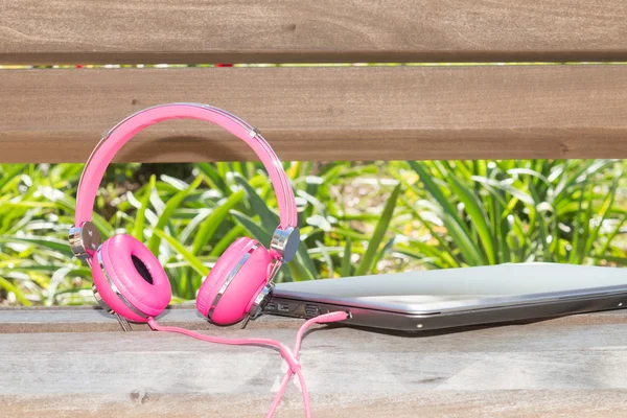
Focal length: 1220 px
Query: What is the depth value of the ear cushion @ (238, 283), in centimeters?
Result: It's about 91.9 cm away.
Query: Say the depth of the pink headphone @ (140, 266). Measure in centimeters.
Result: The pink headphone @ (140, 266) sits about 96.5 cm away.
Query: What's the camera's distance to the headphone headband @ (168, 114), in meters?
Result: The headphone headband @ (168, 114) sits about 0.941 m away.
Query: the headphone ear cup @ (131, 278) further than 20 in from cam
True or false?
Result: True.
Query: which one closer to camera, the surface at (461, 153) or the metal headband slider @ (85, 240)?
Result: It looks like the metal headband slider @ (85, 240) is nearer.
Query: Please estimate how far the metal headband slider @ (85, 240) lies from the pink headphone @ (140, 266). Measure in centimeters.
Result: Looks like 4.8 cm.
